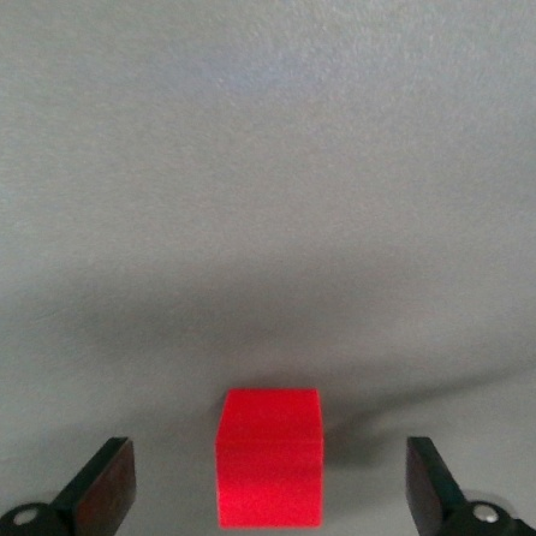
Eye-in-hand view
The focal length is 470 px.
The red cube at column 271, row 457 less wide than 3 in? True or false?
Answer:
True
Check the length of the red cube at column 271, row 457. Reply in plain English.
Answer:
It's about 1.9 in long.
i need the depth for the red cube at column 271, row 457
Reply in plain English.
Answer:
Approximately 5.6 in.
